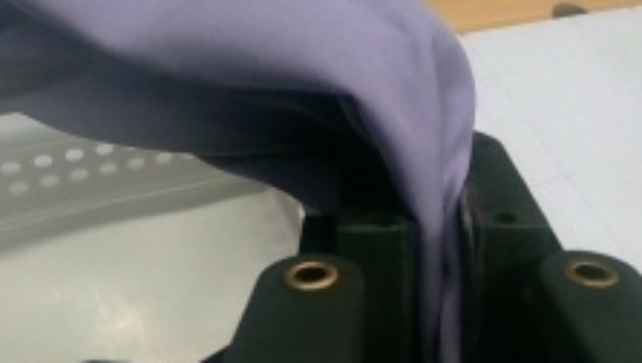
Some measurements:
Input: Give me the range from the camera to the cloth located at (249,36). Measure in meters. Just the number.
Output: 0.09
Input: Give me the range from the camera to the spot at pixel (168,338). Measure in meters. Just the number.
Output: 0.32
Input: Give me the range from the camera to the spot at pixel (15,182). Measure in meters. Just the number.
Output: 0.33
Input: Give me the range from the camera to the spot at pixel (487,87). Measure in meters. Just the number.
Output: 0.48
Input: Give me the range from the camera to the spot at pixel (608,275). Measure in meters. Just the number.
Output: 0.08
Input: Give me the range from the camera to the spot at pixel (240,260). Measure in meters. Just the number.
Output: 0.35
